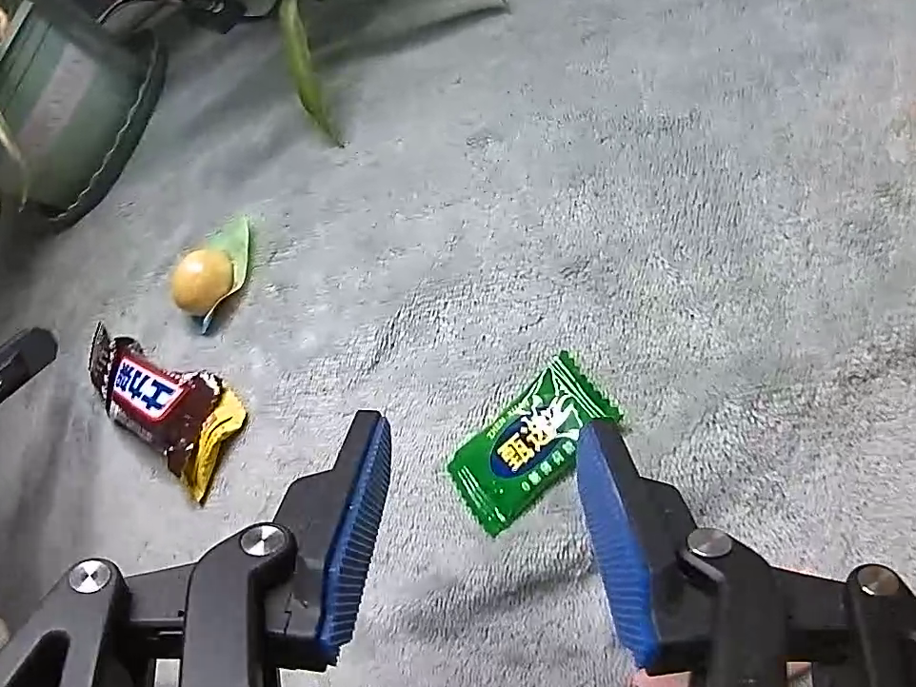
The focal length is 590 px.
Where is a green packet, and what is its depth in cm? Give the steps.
Position in the image: (522, 451)
Opposite edges: (500, 412), (561, 476)
Size in pixels = sqrt((561 - 500)^2 + (476 - 412)^2) = 88 px
Real size: about 2.3 cm
Depth = focal length * real size / size in pixels = 590 * 2.3 / 88 = 15.4 cm
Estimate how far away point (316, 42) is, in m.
0.256
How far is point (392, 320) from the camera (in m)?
0.181
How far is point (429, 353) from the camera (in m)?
0.173
